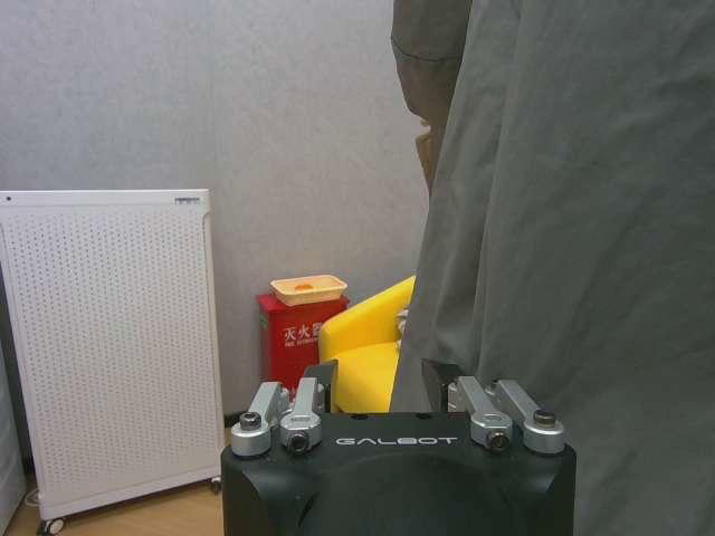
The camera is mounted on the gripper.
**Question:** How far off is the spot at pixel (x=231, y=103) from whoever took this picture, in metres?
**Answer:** The spot at pixel (x=231, y=103) sits about 1.639 metres away.

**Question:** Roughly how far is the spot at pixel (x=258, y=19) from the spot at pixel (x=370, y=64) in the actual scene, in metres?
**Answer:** It comes to 0.530 metres.

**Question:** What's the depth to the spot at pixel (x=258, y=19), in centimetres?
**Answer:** The depth is 162.0 centimetres.

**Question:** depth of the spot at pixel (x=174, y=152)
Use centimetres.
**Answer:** Its depth is about 157.5 centimetres.

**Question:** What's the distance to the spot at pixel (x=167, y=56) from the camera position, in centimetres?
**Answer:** Estimated at 150.8 centimetres.

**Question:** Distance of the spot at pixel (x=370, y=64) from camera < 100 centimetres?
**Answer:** no

